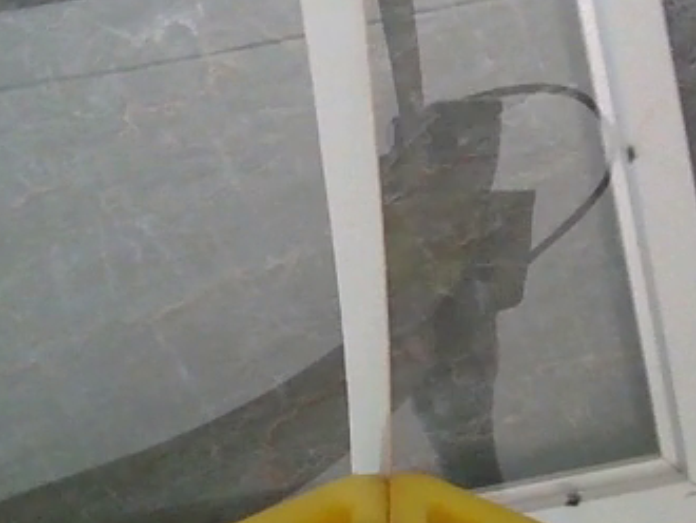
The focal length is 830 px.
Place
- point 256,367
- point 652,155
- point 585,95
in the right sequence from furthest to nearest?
point 256,367, point 585,95, point 652,155

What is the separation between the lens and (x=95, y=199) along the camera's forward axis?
294 mm

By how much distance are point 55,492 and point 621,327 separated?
21.2cm

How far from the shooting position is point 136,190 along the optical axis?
0.958ft

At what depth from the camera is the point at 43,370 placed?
11.99 inches

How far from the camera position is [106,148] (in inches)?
11.44

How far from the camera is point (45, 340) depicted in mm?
303

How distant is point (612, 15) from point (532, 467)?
0.517ft

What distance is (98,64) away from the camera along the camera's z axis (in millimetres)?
286

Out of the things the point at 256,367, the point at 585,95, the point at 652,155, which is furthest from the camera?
the point at 256,367

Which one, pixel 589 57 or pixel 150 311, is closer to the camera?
pixel 589 57

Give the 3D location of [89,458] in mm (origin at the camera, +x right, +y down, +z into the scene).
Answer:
(-93, 71, 308)

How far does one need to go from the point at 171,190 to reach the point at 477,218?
107 mm

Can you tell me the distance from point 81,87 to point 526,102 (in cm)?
15.4

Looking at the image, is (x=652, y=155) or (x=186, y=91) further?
(x=186, y=91)

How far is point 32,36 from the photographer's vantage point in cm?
28.7

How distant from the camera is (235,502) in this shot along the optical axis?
12.05 inches

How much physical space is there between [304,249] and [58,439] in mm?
114

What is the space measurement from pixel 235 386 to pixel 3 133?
0.396 ft

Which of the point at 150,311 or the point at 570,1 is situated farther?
the point at 150,311

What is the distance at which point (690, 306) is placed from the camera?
0.860 ft

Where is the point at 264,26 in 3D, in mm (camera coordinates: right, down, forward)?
(-28, -81, 280)

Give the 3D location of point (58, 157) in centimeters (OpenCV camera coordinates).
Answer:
(-10.1, -3.7, 29.3)
